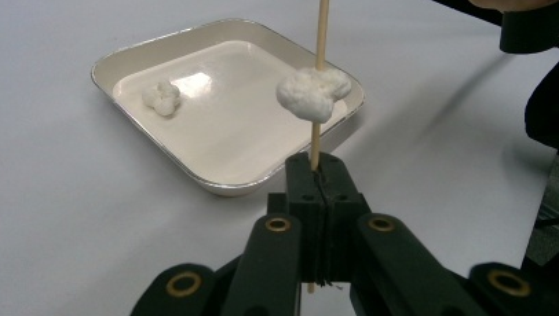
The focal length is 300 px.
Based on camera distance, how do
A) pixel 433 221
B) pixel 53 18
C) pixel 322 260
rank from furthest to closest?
pixel 53 18 → pixel 433 221 → pixel 322 260

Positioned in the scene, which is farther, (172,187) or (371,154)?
(371,154)

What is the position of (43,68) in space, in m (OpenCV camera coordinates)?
(-0.172, -0.066, 0.216)

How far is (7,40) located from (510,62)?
0.486 metres

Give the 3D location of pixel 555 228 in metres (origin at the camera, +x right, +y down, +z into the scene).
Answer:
(0.943, 0.243, 1.012)

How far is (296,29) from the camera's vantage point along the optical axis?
31.8 centimetres

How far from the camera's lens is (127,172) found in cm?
16.7

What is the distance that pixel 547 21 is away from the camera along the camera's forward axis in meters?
0.149

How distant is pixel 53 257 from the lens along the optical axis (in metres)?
0.132

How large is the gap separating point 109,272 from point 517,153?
283 millimetres

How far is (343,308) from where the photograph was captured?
13.5 cm

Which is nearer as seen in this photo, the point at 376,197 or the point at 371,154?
the point at 376,197

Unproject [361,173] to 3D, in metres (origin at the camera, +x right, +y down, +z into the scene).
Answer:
(0.053, 0.010, 0.192)

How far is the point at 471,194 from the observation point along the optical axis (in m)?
0.194

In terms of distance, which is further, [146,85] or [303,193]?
[146,85]

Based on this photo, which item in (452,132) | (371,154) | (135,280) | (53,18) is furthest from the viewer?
(53,18)

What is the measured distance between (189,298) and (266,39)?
0.252 meters

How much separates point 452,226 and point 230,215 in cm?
12.9

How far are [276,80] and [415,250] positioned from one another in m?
0.203

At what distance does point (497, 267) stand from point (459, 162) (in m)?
0.177

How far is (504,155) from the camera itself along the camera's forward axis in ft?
0.740

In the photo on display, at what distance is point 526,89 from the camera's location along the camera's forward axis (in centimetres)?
30.1

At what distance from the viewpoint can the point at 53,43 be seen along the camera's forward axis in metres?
0.238
